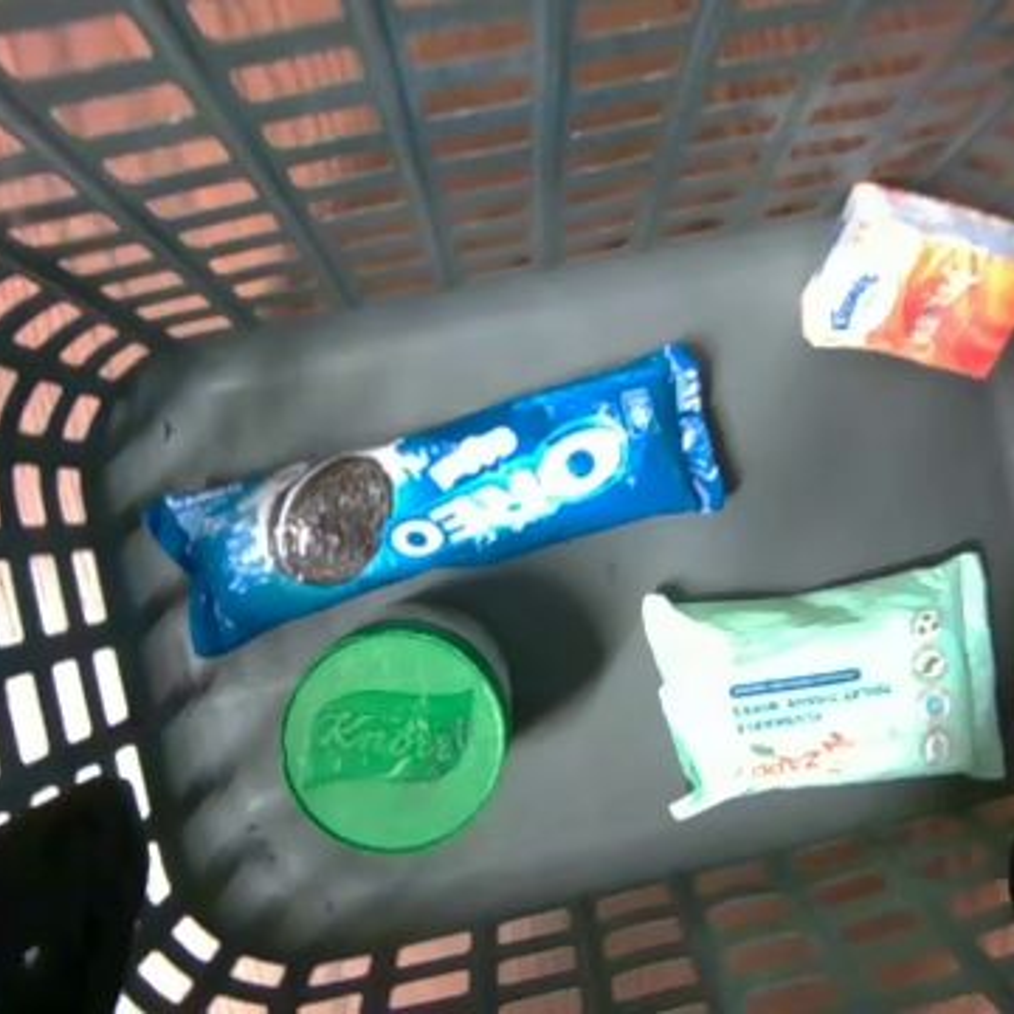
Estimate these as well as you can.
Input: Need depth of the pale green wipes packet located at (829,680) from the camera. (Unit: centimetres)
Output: Approx. 33.2 centimetres.
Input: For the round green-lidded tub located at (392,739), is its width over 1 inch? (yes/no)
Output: Yes.
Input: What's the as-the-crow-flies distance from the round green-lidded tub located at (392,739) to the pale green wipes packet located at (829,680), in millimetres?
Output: Approx. 161 millimetres.
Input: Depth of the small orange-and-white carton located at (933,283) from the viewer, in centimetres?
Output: Approx. 32.6 centimetres.
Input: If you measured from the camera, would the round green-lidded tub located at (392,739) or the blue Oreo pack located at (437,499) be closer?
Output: The round green-lidded tub.
